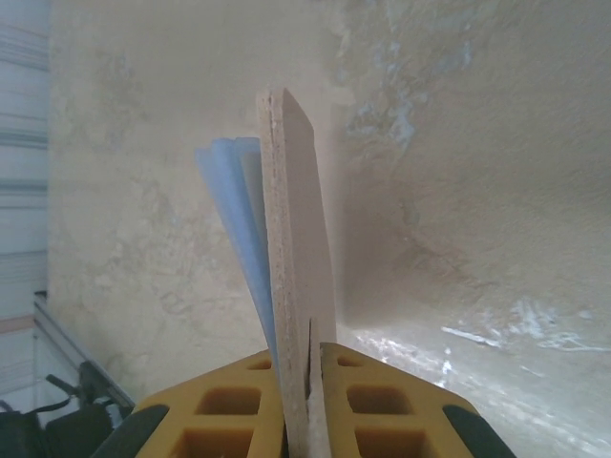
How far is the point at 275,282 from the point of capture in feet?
0.216

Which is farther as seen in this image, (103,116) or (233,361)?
(103,116)

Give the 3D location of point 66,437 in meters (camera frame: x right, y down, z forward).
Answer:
(-0.235, 0.209, 0.370)

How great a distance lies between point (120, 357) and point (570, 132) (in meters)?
0.454

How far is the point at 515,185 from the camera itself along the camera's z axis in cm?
16.2

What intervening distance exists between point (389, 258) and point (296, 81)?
0.124 meters

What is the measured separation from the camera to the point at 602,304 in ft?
0.474

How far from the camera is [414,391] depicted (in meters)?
0.068

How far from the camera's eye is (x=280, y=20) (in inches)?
9.49

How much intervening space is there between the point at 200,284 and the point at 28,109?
1.523ft

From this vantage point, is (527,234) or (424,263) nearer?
(527,234)

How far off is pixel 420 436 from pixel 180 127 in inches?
12.26

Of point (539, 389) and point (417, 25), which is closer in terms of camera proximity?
point (539, 389)

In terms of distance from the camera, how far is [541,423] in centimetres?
16.0

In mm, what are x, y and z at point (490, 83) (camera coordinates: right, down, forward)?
(83, -63, 165)

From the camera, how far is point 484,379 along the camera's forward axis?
0.174 m

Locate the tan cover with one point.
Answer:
[291, 239]

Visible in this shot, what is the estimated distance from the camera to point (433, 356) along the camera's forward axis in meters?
0.189
